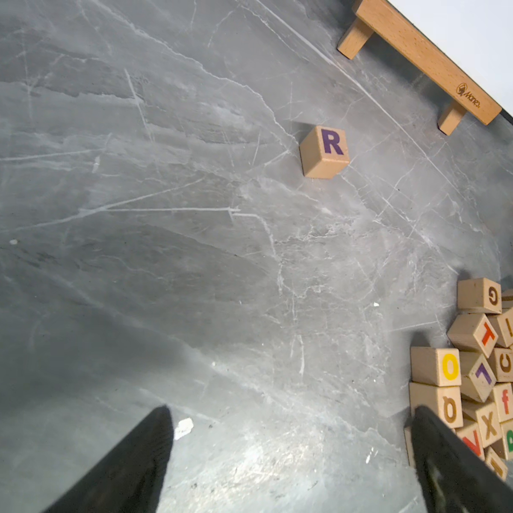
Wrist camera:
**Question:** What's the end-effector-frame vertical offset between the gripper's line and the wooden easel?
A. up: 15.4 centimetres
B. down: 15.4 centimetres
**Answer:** A.

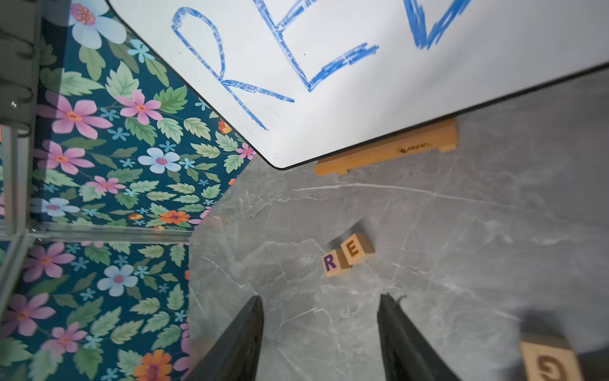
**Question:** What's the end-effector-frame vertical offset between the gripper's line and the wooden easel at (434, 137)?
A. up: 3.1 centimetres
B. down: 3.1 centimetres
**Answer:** A.

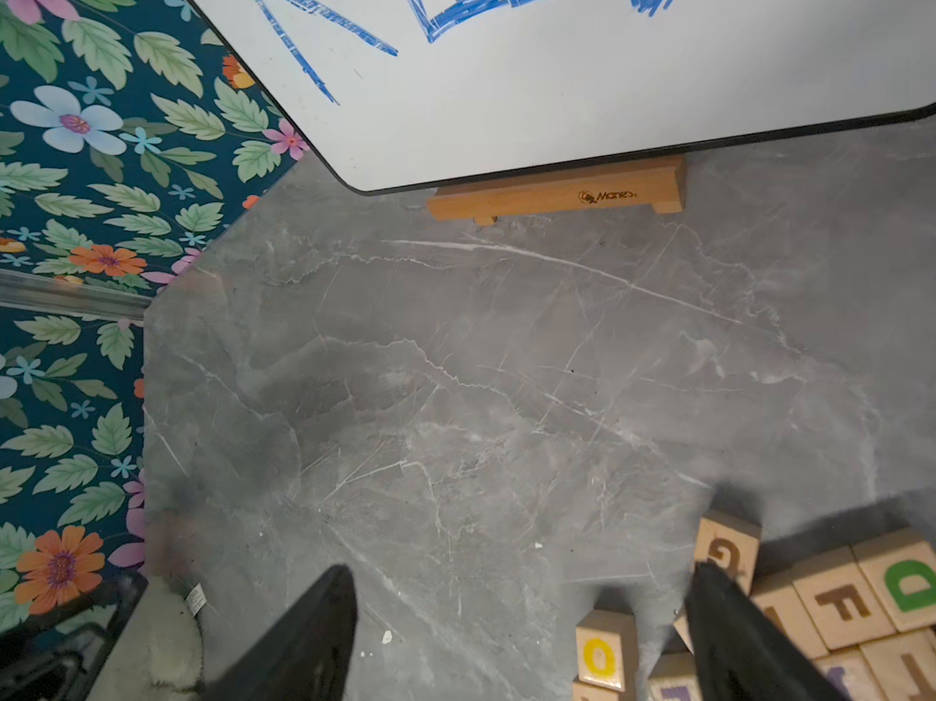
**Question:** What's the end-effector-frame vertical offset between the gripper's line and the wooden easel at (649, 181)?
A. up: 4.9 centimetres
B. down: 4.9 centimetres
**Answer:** A.

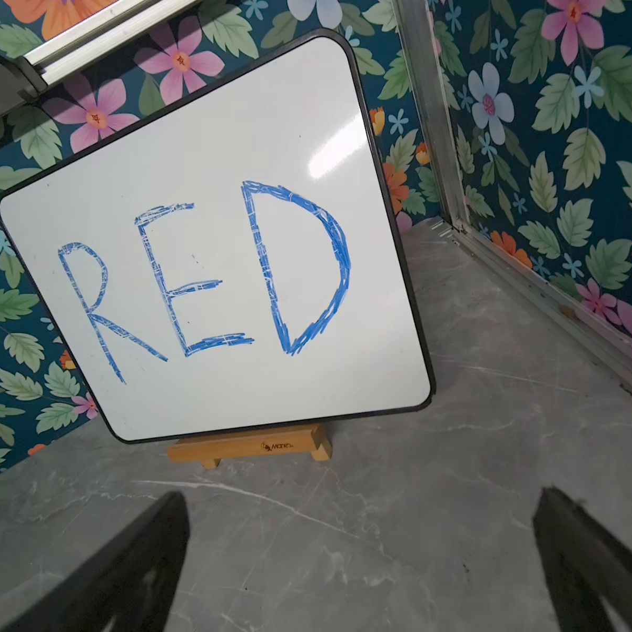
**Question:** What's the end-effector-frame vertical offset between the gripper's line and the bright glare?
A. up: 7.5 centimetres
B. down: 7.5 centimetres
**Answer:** A.

